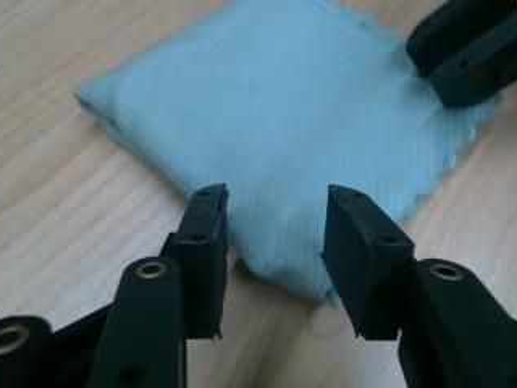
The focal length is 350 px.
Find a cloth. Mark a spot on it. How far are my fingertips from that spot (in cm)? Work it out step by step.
Where the fingertips would meet: at (272, 217), depth ≈ 11.4 cm
Cloth: at (288, 104), depth ≈ 14.6 cm
Ahead = object depth - fingertip depth = 14.6 - 11.4 = 3.2 cm
Right of the fingertips ≈ 0.9 cm
Down from the fingertips ≈ -4.5 cm
Total distance = sqrt(ahead^2 + right^2 + down^2) = sqrt(3.2^2 + 0.9^2 + (-4.5)^2) = 5.6 cm
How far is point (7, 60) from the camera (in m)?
0.17
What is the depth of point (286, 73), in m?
0.15
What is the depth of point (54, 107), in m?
0.15
